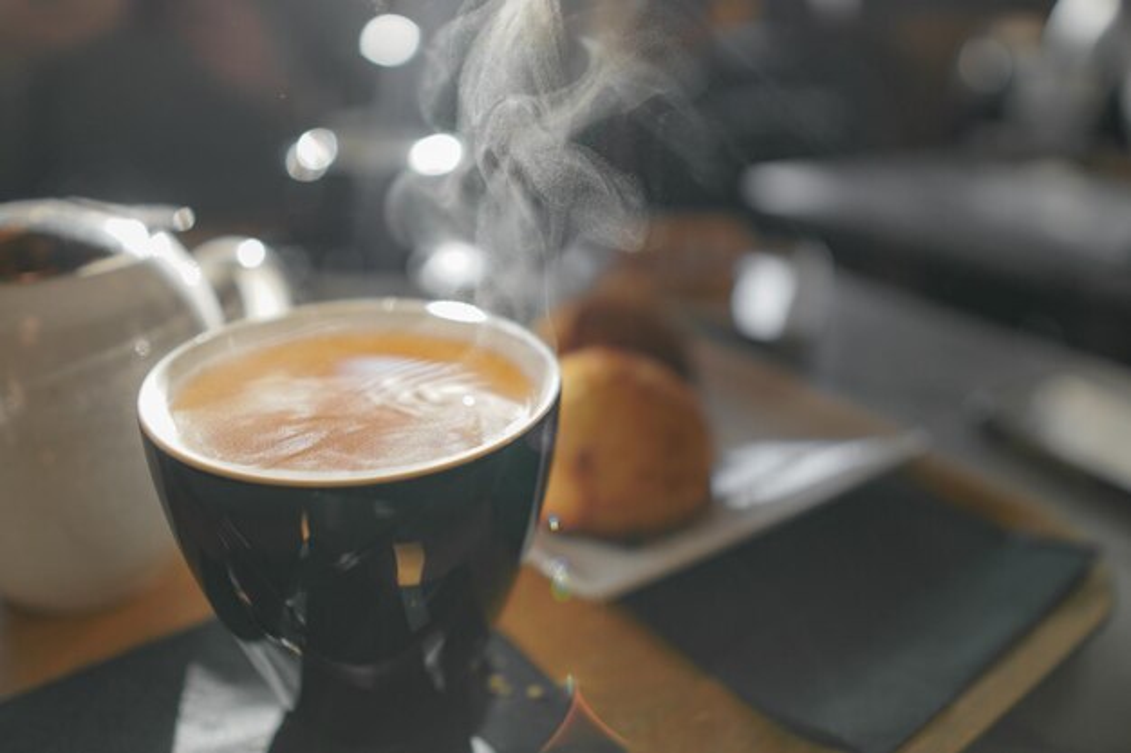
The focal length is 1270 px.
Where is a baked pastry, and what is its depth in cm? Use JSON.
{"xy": [626, 448], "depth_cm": 36.5}
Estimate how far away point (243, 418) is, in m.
0.28
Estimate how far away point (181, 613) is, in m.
0.33
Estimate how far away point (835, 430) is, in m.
0.42
